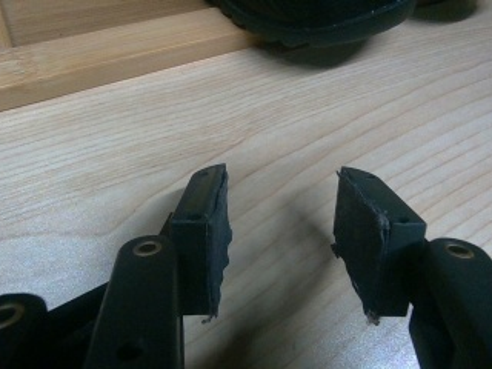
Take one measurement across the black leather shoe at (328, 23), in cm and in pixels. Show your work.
True span ≈ 6.9 cm
Edge pixels: (234, 23), (400, 23)
Span in pixels = 400 − 234 = 166 px
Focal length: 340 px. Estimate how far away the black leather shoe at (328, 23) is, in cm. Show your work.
Depth = focal length × true span / span in pixels = 340 × 6.9 / 166 = 14.1 cm
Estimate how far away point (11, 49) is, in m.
0.124
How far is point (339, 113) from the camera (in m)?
0.143
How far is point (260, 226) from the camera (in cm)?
11.2
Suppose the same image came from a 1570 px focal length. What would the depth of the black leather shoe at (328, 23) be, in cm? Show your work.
Depth = focal length × true span / span in pixels = 1570 × 6.9 / 166 = 65.3 cm
